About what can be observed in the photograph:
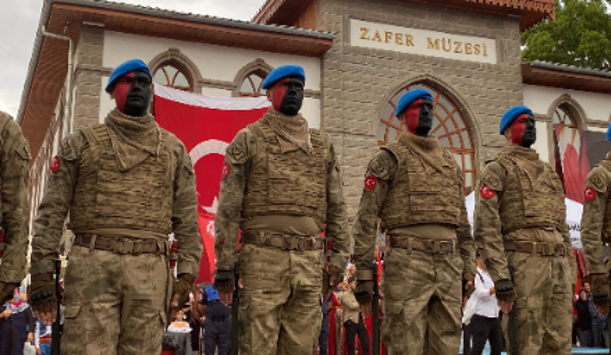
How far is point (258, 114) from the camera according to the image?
1824 cm

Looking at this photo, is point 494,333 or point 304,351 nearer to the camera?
point 304,351

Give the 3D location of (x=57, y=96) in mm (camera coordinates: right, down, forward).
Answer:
(-6569, -2137, 23509)

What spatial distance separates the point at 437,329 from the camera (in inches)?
211

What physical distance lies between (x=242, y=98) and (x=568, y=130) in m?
9.07

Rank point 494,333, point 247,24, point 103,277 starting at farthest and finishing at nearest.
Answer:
1. point 247,24
2. point 494,333
3. point 103,277

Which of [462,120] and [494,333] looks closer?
[494,333]

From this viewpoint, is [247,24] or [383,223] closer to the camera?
[383,223]

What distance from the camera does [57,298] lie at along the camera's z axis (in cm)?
465

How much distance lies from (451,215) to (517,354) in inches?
39.7

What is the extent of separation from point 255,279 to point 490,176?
6.57ft

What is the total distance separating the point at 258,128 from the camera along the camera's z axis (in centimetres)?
526

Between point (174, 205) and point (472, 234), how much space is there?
2.09 m

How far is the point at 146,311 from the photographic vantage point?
4.67m

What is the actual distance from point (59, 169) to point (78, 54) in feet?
46.2

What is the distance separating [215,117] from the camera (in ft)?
58.8

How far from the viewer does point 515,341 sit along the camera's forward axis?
215 inches

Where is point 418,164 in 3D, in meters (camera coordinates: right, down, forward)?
(0.74, -0.08, 5.56)

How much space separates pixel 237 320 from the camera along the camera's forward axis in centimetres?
488

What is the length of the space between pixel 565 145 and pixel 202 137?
9.82 meters

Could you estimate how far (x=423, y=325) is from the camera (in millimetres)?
5304

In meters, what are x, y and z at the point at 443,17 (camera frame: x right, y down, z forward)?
(3.44, -3.99, 21.35)

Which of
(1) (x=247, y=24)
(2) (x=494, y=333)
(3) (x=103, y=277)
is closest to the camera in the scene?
(3) (x=103, y=277)
